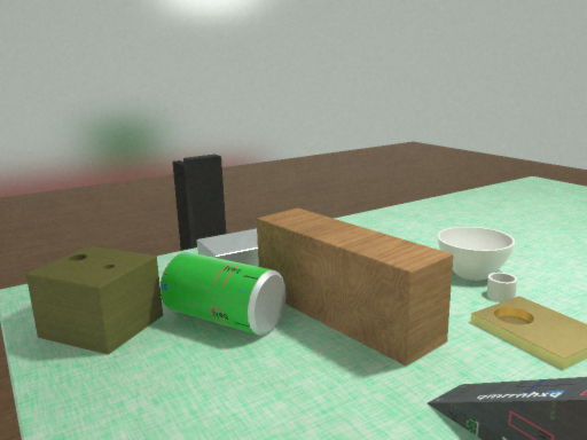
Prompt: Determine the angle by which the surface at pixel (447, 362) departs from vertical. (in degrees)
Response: 90

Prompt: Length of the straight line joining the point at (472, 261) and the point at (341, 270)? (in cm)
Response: 19.7

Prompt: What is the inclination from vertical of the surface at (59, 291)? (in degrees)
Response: 0

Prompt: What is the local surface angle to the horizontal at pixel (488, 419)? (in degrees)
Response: 90

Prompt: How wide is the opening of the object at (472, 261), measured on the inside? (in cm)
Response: 8.6

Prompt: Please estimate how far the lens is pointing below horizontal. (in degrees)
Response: 17

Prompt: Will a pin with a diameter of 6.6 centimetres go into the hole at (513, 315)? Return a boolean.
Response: false

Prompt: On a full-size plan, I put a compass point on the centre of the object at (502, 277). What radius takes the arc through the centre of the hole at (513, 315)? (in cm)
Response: 6.9

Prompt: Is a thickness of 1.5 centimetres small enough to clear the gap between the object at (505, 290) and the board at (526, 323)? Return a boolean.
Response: false

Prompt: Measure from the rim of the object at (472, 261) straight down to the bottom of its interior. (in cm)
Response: 4.3

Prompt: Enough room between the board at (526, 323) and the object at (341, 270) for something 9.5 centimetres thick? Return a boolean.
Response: false

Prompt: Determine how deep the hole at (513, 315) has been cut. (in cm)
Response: 1.0

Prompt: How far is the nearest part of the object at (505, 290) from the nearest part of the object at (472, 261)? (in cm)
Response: 1.2

